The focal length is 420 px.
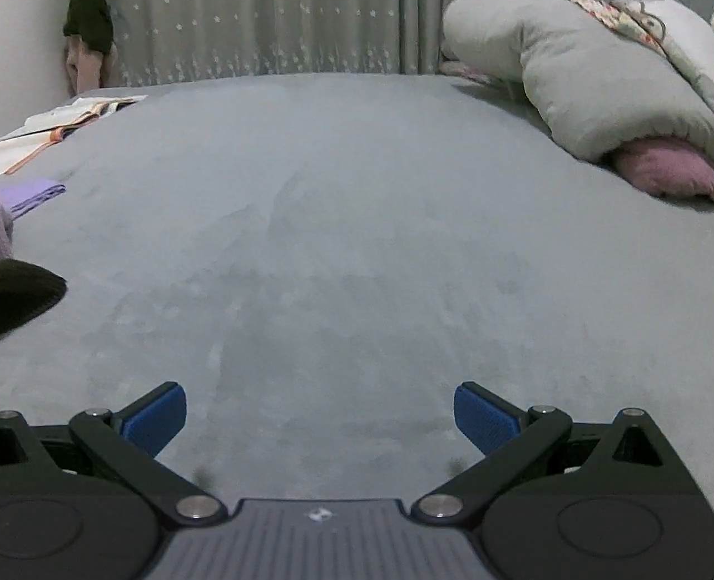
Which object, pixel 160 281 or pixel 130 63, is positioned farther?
pixel 130 63

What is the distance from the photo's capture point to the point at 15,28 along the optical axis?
1.196 meters

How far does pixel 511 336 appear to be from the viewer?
24.5cm

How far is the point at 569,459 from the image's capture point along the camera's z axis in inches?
3.41

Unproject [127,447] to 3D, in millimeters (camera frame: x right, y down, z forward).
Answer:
(-47, 33, 72)

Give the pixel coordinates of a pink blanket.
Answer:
(673, 167)

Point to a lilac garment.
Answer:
(9, 199)

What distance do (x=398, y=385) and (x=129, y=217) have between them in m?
0.321

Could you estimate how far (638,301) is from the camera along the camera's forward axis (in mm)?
277

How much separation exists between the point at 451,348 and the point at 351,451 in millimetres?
90

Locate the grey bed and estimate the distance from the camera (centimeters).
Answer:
(330,237), 33.4 centimeters

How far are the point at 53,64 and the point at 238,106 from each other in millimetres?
1821

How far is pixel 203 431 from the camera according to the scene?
18.0cm

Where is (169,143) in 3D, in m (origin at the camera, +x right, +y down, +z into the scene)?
(-0.297, -0.238, 0.588)

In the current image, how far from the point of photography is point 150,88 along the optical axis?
121.3 centimetres

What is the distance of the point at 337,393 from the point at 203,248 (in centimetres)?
18.1

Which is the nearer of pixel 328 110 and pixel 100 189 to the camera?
pixel 100 189

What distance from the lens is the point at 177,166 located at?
0.488 m

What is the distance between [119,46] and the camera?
184.2cm
